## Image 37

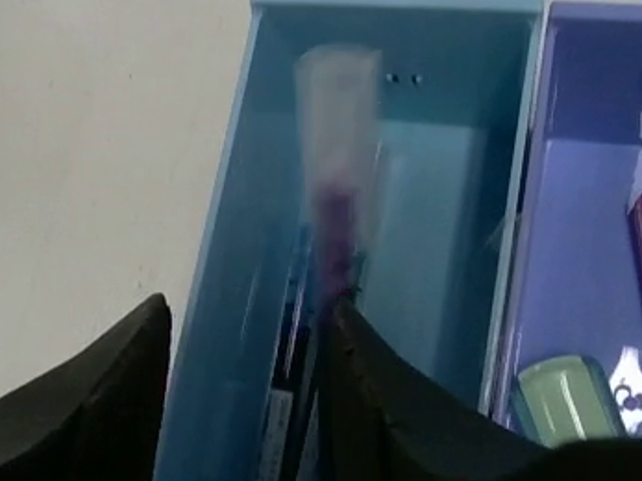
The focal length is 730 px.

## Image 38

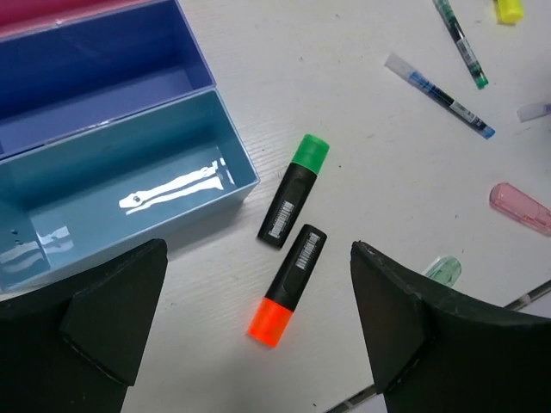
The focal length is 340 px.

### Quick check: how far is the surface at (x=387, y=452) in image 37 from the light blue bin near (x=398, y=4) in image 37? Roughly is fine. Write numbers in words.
thirteen centimetres

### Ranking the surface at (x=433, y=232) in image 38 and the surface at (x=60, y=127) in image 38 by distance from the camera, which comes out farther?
the surface at (x=433, y=232) in image 38

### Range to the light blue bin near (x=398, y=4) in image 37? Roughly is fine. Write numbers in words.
eighteen centimetres

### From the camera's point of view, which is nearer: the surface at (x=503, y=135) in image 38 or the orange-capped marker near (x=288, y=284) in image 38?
the orange-capped marker near (x=288, y=284) in image 38

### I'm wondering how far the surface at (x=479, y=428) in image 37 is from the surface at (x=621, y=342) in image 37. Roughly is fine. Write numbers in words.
fifteen centimetres

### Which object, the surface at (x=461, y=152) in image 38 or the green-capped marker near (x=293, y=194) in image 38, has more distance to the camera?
the surface at (x=461, y=152) in image 38

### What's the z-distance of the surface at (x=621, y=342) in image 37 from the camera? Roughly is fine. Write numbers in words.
twenty-two centimetres

